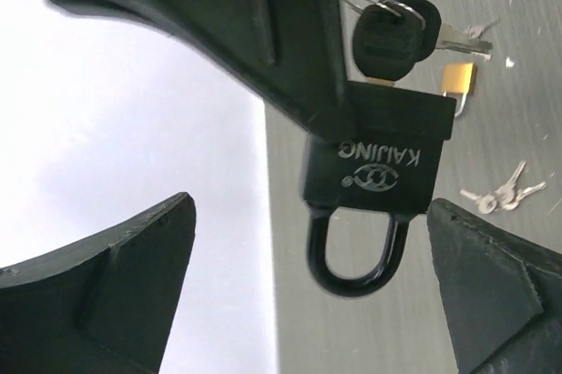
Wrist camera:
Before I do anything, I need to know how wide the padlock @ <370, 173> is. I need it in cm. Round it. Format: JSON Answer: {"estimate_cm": 5}
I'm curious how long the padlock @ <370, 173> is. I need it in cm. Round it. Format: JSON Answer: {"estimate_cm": 8}
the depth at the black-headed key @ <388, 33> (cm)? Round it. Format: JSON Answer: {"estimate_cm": 13}
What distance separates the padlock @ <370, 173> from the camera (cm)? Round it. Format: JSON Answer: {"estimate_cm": 14}
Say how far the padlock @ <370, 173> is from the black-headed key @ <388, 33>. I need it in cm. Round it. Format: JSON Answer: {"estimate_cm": 5}
